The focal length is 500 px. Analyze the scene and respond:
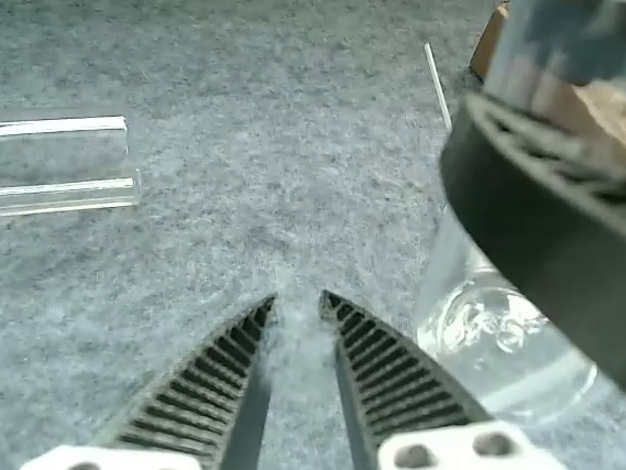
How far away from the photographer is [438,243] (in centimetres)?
23.7

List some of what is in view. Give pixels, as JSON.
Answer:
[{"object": "capped bottle", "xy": [507, 332]}]

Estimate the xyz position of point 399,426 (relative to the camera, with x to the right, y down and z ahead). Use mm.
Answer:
(15, 33, 87)

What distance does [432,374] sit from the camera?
9.8 centimetres

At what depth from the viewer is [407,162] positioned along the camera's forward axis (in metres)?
0.26

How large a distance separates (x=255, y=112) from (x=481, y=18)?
0.19 m

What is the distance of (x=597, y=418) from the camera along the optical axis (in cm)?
20.4

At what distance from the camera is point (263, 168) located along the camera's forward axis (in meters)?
0.24

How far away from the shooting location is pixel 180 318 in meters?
0.20

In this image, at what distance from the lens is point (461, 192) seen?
0.192ft

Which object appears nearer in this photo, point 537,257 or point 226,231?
point 537,257

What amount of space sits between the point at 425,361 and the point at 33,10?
28.7cm

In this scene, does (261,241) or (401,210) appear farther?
(401,210)

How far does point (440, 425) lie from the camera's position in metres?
0.09

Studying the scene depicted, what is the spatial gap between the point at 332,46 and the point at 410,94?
56mm

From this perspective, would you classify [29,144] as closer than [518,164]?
No

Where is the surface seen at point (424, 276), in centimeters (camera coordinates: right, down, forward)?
(5.1, 1.9, 22.6)

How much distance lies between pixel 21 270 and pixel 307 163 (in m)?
0.13
